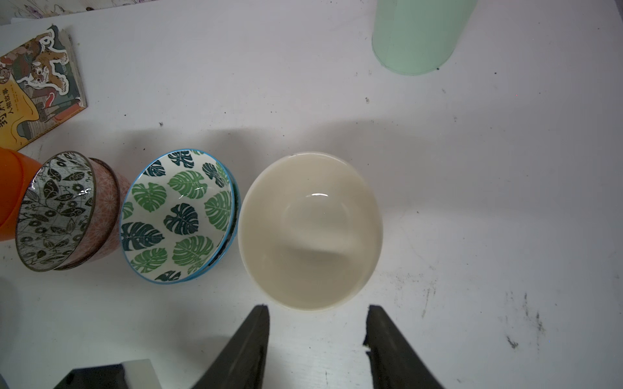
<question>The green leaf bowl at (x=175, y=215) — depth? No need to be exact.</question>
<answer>Approx. 26 cm.</answer>
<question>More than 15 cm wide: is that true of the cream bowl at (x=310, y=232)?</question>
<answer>No.</answer>
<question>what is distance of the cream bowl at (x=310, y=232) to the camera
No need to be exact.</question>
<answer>Approx. 22 cm.</answer>
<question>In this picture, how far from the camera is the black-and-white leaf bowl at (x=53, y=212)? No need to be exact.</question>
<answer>Approx. 26 cm.</answer>
